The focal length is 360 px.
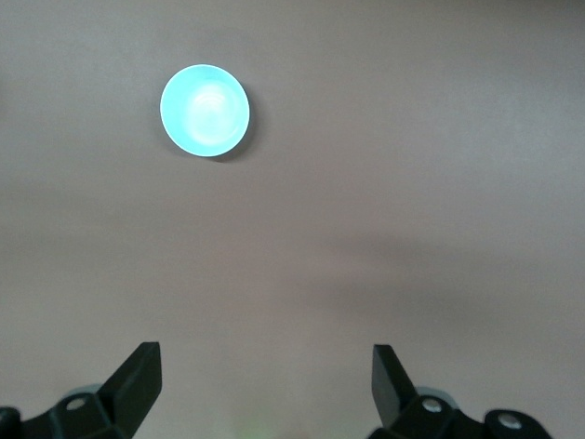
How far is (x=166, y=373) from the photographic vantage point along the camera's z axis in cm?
60.5

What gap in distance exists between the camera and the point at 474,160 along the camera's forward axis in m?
0.542

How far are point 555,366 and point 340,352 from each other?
0.370 metres

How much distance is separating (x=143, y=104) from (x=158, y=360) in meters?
0.464

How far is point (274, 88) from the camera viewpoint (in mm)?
519

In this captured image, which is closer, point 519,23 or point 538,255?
point 519,23

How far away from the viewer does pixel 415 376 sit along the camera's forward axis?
23.89 inches

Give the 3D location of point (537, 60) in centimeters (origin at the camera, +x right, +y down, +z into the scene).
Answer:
(35.4, -23.0, 51.5)

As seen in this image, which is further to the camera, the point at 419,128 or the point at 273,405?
the point at 273,405

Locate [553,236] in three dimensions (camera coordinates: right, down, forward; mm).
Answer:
(416, 27, 565)

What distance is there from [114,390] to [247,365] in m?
0.525

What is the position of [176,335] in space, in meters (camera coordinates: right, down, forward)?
(-0.192, 0.191, 0.592)

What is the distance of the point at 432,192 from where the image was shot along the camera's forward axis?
0.551 meters

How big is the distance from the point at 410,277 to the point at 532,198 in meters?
0.224

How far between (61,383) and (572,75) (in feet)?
3.095

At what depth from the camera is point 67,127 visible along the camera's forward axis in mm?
526

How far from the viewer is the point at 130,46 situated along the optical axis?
50.5cm

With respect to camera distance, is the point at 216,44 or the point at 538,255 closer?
the point at 216,44

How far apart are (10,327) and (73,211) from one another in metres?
0.230

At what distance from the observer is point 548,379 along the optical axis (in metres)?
0.610

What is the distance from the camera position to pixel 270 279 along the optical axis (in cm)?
57.5
